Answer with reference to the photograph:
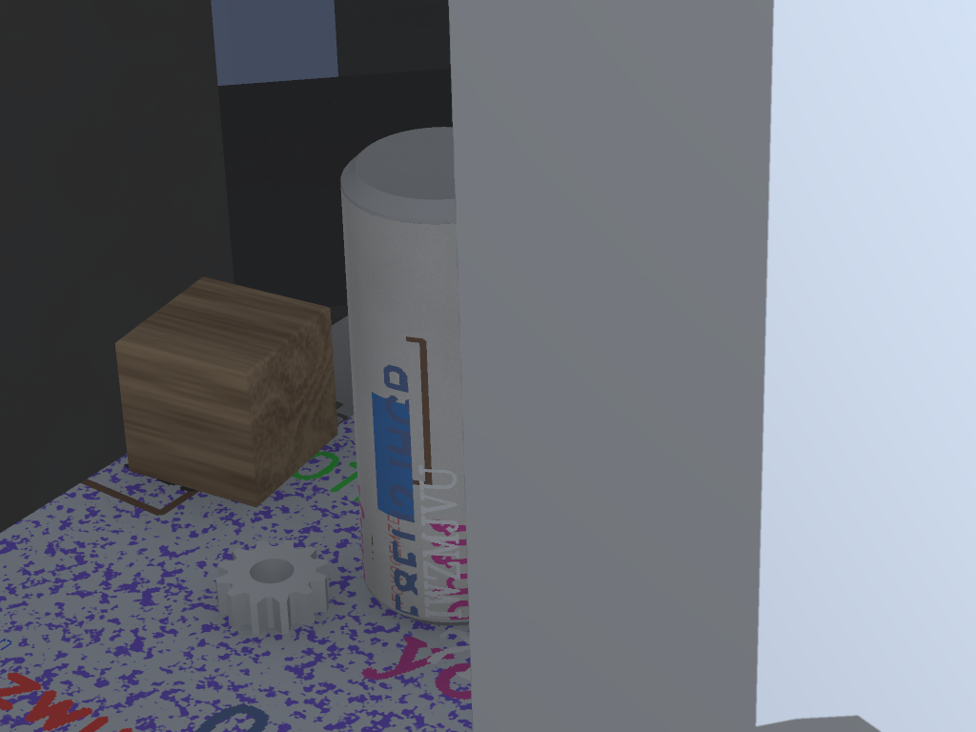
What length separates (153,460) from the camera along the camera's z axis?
0.786 meters

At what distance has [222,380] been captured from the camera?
75.6 cm

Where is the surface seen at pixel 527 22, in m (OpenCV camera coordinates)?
(0.008, -0.067, 0.494)

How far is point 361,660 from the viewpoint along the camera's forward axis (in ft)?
2.316

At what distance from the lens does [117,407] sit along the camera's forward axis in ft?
4.434

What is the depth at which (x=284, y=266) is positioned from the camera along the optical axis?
185.5 centimetres

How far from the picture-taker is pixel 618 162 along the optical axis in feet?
1.638

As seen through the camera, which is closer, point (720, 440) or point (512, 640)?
point (720, 440)

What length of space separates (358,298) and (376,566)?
0.280 ft

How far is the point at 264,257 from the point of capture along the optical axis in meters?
1.868

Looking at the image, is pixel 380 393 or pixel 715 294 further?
pixel 380 393

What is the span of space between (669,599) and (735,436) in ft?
0.154

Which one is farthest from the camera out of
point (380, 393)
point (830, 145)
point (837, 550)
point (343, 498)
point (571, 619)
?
point (343, 498)

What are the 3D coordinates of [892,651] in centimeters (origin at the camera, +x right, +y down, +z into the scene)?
(8.3, 5.9, 52.3)

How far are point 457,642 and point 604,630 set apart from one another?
0.160 meters

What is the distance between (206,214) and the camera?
4.481 ft

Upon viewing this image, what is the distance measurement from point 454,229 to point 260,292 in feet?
0.513

